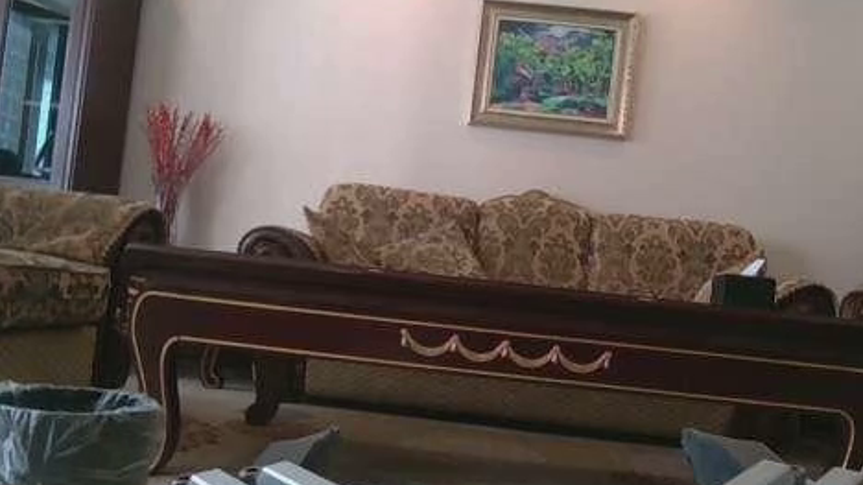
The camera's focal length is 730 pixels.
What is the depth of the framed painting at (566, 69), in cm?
371.5
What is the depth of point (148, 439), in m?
1.029
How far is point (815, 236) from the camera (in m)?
3.591
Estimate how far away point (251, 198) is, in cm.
375.8
